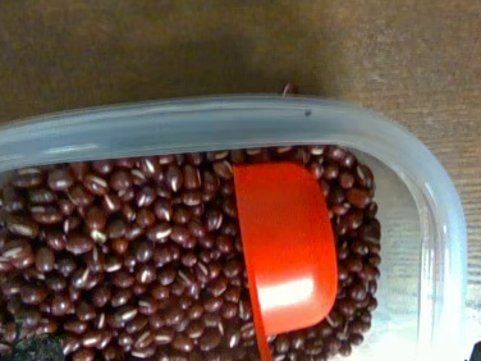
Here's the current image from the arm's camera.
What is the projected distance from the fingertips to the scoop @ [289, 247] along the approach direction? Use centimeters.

Looks like 3.9 cm.

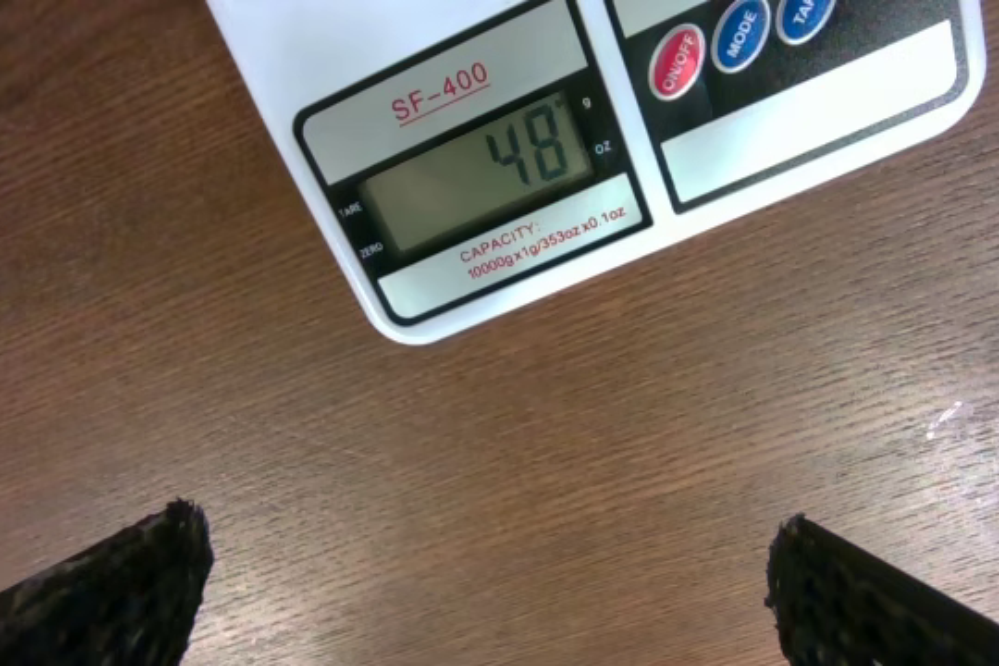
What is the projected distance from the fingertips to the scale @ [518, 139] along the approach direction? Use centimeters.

Looks like 7.2 cm.

